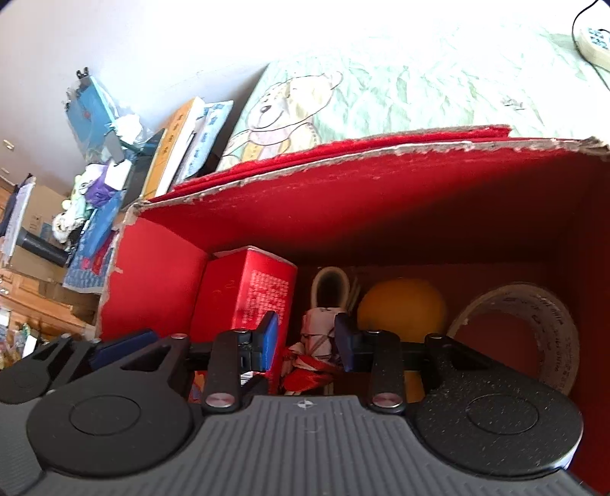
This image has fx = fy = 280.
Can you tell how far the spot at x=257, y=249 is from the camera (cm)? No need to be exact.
20 cm
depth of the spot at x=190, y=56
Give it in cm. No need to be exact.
48 cm
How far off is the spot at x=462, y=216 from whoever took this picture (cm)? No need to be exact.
14 cm
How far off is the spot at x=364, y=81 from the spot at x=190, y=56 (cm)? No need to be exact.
41 cm
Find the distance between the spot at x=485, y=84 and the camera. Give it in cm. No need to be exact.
25 cm
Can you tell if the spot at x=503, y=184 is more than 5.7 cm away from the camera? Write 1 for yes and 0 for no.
1
